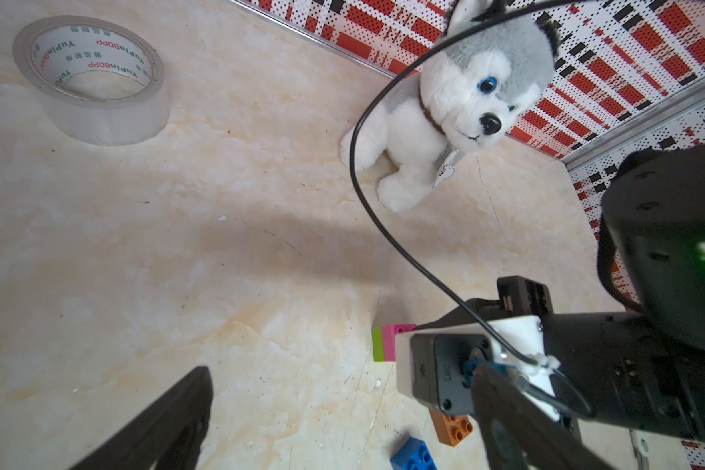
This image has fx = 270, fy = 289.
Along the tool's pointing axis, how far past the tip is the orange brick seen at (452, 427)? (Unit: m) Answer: about 0.095 m
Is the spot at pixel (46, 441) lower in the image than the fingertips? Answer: yes
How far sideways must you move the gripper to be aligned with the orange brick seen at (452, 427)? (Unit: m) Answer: 0.113 m right
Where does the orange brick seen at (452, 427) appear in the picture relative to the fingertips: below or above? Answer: below
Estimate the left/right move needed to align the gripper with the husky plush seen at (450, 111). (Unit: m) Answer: 0.105 m right
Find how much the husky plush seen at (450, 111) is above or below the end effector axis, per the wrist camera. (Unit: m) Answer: 0.064 m up
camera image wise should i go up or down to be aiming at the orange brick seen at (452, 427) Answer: down
